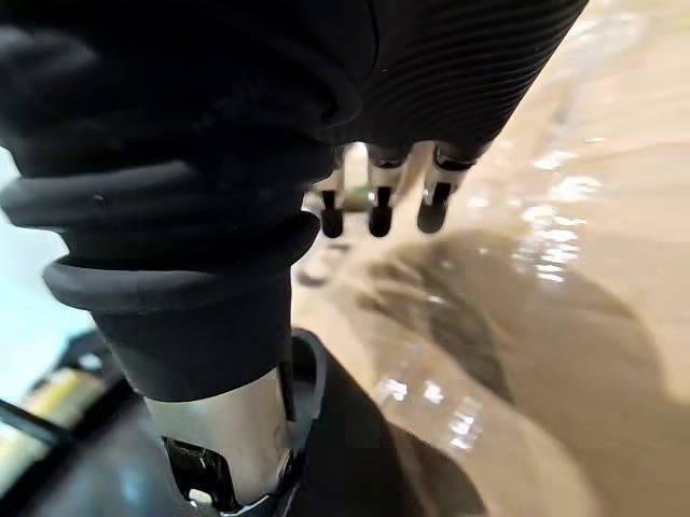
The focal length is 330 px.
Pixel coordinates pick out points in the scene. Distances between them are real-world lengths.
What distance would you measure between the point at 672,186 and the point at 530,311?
71 mm

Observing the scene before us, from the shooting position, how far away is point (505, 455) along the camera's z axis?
11.8cm

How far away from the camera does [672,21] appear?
6.11 inches

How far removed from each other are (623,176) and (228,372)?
17.4cm

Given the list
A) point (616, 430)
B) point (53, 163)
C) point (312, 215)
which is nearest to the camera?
point (53, 163)

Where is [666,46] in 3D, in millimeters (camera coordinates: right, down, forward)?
(159, -109, 151)

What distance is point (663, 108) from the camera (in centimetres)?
14.0

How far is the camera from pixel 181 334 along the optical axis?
0.064m

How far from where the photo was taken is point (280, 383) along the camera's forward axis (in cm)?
8.7

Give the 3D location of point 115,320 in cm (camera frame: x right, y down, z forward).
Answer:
(-4.3, 1.0, 6.3)

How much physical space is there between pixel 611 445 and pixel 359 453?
86 millimetres

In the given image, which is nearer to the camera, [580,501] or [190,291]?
[190,291]

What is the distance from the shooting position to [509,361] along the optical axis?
0.437ft

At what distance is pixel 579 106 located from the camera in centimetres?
17.1

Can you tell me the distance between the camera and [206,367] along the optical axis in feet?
0.228

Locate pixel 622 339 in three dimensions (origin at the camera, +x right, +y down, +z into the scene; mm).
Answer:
(99, 24, 113)

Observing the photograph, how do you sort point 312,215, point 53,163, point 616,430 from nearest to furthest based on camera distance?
point 53,163 → point 312,215 → point 616,430

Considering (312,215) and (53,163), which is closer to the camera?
(53,163)

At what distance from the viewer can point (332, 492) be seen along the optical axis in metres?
0.115

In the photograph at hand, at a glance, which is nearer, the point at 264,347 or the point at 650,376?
the point at 264,347

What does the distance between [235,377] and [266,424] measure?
0.089 ft

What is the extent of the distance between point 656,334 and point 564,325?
0.026 metres

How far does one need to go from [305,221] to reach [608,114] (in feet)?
0.579
